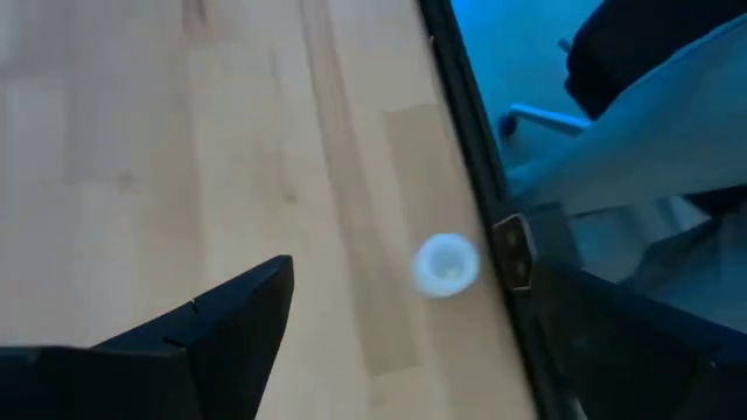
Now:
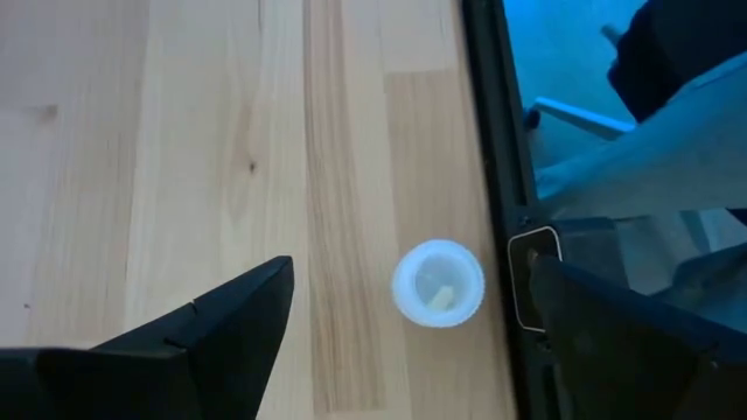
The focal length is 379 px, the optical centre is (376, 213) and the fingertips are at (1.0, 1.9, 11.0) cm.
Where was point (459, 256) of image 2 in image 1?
[458, 243]
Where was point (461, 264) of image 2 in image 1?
[461, 248]
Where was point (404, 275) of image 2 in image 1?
[419, 263]
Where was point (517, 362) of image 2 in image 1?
[513, 315]
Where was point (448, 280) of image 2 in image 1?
[453, 261]
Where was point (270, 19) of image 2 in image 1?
[285, 85]
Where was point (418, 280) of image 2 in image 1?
[431, 265]
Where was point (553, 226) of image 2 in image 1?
[522, 213]
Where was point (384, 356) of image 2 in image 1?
[412, 325]
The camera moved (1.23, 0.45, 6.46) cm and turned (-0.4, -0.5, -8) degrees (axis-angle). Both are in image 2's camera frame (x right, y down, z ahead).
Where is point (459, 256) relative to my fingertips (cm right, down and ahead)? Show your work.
Match in image 1: (458, 243)
Lens distortion: small
Without the rotation = (458, 243) rotated by (0.4, 0.5, 8) degrees = (457, 252)
Shift in y = 252 - 256 = -4 px, too small to triangulate
Estimated depth: about 13.9 cm
Right of the camera = (x - centre x) * depth / focal length = (459 - 376) * 13.9 / 379 = 3.0 cm
Down from the camera = (y - centre y) * depth / focal length = (256 - 213) * 13.9 / 379 = 1.6 cm
Offset = (right, down, depth) - fingertips = (3.0, 1.6, 13.9) - (1.0, 1.9, 11.0) = (2.0, -0.3, 2.9) cm
Would closing now pinch that exact spot? no
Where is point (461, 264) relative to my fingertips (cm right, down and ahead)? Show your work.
Match in image 1: (461, 248)
Lens distortion: small
Without the rotation = (461, 248) rotated by (0.4, 0.5, 8) degrees = (459, 257)
Shift in y = 257 - 264 = -7 px, too small to triangulate
Estimated depth: about 13.9 cm
Right of the camera = (x - centre x) * depth / focal length = (461 - 376) * 13.9 / 379 = 3.1 cm
Down from the camera = (y - centre y) * depth / focal length = (264 - 213) * 13.9 / 379 = 1.9 cm
Offset = (right, down, depth) - fingertips = (3.1, 1.9, 13.9) - (1.0, 1.9, 11.0) = (2.1, 0.0, 2.9) cm
Would closing now pinch that exact spot? no
